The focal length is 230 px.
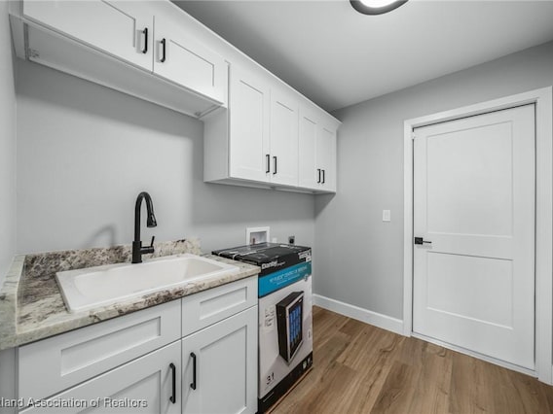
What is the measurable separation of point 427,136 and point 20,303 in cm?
283

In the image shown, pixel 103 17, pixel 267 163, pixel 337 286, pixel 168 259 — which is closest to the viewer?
pixel 103 17

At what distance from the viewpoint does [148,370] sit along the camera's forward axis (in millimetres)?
883

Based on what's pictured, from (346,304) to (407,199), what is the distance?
4.41 feet

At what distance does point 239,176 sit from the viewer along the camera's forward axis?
158 cm

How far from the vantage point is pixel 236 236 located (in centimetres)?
200

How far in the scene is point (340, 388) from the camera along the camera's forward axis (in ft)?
5.13

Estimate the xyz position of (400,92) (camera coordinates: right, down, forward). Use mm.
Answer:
(1246, -1146, 2274)

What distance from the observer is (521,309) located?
1720 millimetres

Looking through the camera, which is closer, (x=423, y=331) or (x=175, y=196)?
(x=175, y=196)

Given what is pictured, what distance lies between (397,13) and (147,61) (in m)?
1.48

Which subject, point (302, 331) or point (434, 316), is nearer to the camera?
point (302, 331)

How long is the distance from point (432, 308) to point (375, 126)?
1877 millimetres

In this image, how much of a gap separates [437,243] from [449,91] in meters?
1.36

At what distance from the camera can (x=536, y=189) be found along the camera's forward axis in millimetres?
1639

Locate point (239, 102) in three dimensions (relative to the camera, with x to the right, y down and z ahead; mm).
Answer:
(-247, -717, 1580)

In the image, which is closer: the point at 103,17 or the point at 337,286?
the point at 103,17

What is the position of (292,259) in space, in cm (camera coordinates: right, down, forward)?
(11, 36, 157)

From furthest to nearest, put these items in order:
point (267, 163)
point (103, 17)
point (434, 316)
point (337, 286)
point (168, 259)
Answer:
point (337, 286), point (434, 316), point (267, 163), point (168, 259), point (103, 17)

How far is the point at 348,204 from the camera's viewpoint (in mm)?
2624

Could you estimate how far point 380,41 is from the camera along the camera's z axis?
1637 mm

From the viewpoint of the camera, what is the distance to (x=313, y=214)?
2941mm

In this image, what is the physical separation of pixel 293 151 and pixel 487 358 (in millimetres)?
2344
